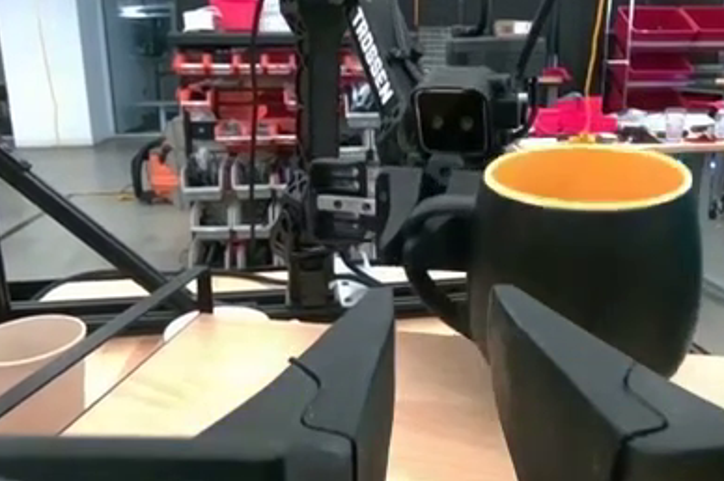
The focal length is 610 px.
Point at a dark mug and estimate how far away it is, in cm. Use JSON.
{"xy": [579, 215], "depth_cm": 22.2}
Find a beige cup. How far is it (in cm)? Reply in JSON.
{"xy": [12, 351], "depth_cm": 45.5}
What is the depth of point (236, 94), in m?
2.25
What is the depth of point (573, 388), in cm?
6.8
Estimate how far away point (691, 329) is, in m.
0.24
